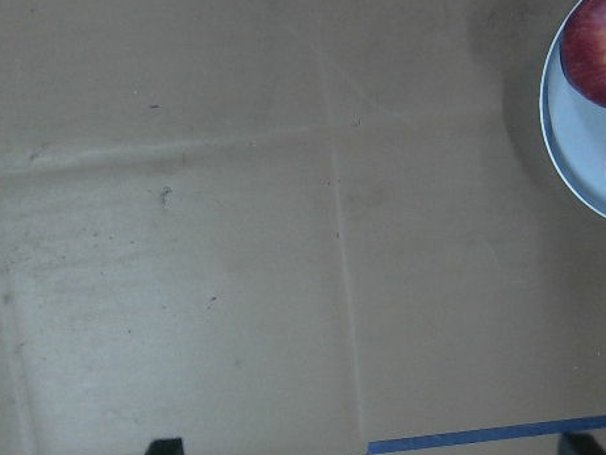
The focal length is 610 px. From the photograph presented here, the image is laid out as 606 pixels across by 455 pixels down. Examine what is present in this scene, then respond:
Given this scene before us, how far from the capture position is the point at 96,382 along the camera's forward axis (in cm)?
44.9

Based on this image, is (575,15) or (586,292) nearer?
(575,15)

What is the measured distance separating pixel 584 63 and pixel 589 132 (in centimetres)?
6.6

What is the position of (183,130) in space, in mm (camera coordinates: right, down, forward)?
(-83, -67, 425)

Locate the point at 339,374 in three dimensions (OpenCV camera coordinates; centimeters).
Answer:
(2.7, 10.8, 44.7)

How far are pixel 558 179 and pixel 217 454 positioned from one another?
31.9cm

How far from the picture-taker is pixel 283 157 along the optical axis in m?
0.43

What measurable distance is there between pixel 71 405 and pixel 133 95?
229 mm

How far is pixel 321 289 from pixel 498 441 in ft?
0.58

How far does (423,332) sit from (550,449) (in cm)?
13.4

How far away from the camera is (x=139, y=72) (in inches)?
16.53

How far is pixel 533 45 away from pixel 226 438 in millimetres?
356

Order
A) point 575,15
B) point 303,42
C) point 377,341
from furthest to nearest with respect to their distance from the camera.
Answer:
1. point 377,341
2. point 303,42
3. point 575,15

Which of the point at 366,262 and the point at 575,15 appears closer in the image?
the point at 575,15

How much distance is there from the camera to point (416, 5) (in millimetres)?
412

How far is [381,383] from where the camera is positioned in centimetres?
44.8

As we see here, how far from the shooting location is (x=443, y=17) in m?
0.41

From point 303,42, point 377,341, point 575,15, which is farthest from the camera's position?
point 377,341

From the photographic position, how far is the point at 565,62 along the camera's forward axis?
15.01 inches

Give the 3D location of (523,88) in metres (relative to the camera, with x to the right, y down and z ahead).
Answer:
(0.153, -0.096, 0.418)

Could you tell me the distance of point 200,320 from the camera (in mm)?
443

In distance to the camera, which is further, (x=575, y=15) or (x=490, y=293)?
(x=490, y=293)

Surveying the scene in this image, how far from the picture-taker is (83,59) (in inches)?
16.50
